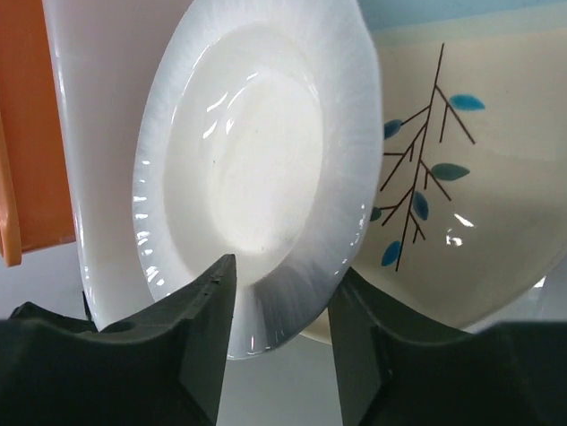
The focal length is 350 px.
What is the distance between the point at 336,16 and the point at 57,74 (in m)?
0.201

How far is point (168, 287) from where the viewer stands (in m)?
0.185

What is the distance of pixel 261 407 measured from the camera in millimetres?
186

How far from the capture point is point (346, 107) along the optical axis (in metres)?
0.107

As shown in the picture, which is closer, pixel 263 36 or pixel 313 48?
pixel 313 48

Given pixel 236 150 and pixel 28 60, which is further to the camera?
pixel 28 60

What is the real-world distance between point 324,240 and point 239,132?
0.304 ft

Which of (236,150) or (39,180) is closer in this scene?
(236,150)

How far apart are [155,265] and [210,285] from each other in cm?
9.9

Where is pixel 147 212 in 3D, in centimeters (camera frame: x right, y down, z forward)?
(-7.8, -0.1, 20.0)

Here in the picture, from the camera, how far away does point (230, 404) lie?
0.188 meters

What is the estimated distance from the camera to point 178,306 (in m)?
0.089

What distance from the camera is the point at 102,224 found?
10.43 inches

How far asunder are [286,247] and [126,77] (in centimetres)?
18.1

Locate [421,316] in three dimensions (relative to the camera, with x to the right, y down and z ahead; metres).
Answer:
(0.033, 0.025, 0.083)

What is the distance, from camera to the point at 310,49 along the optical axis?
0.399 ft

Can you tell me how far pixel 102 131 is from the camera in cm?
24.7
